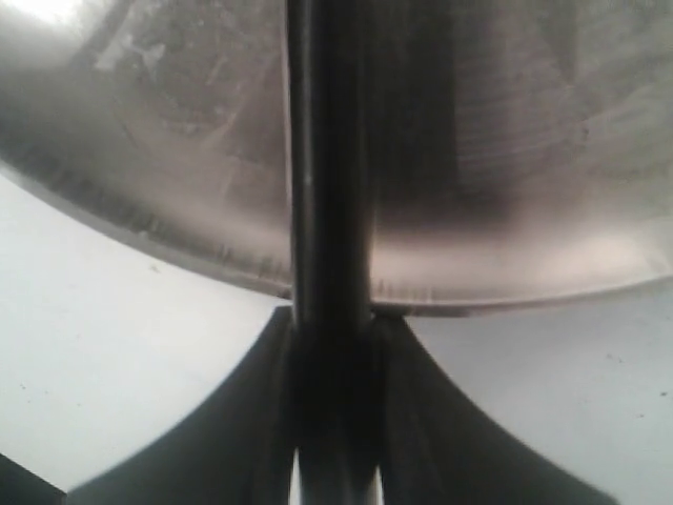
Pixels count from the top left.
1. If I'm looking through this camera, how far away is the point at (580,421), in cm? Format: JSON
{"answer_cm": 13.4}
